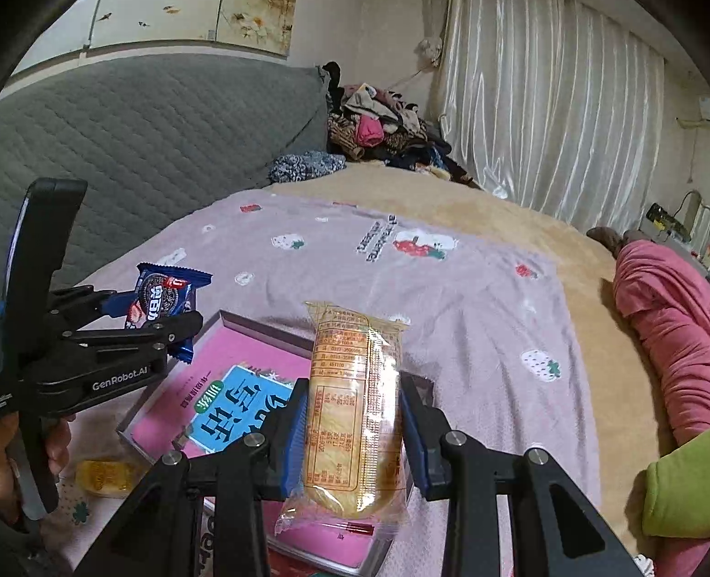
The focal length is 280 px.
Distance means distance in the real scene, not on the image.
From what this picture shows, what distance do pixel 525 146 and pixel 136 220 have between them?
8.112 ft

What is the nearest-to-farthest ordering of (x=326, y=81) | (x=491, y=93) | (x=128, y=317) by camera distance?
(x=128, y=317) → (x=326, y=81) → (x=491, y=93)

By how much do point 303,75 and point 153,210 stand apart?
1.102 meters

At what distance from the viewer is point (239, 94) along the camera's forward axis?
0.827 metres

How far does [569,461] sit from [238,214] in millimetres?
851

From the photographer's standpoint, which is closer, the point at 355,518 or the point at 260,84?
the point at 355,518

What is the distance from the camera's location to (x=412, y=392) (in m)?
0.100

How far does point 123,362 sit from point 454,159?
2.363 m

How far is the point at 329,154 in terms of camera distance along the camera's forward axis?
51.30 inches

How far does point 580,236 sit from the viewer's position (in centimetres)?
100.5

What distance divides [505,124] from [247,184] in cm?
197.2

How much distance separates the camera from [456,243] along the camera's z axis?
0.654 meters

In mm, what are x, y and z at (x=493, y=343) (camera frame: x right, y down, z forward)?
(208, 79, 380)

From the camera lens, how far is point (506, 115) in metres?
1.672

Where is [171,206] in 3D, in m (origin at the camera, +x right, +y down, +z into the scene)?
(-0.556, -0.265, 0.702)

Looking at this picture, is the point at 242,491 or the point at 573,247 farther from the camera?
the point at 573,247

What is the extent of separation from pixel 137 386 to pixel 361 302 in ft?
1.148

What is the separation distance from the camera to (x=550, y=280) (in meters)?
0.558

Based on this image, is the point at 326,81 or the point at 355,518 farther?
the point at 326,81

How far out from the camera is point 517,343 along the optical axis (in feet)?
1.258

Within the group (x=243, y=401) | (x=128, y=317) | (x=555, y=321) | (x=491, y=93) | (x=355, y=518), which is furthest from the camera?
(x=491, y=93)

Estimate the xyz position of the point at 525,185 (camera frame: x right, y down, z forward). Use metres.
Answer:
(1.395, -0.887, 1.905)

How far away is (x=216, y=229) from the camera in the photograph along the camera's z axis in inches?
24.18
